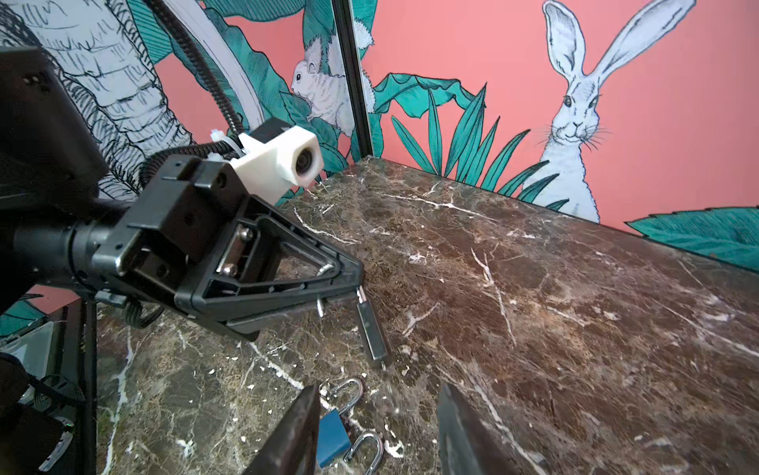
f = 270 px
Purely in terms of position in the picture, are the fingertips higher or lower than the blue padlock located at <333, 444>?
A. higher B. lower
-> A
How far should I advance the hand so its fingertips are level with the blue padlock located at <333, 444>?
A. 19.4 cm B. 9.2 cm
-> B
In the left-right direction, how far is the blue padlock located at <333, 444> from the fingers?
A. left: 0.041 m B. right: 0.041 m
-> A
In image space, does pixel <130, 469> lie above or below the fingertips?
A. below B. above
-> A
